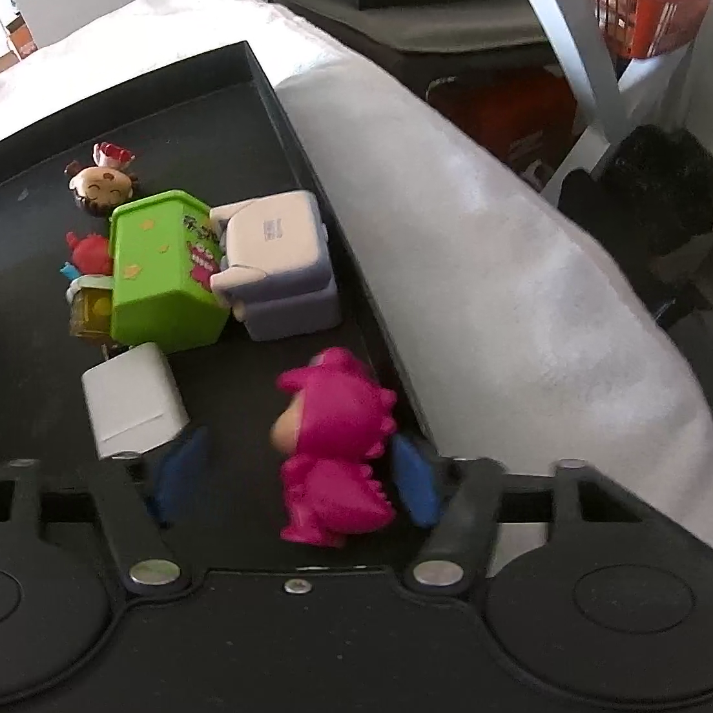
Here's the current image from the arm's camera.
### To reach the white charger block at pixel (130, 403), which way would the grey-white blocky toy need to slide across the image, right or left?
Left

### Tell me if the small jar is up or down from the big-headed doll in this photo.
Down

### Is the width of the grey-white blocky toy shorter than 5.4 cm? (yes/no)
Yes

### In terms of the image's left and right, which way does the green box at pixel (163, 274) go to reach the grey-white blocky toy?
Right

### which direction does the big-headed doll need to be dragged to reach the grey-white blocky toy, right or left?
Right

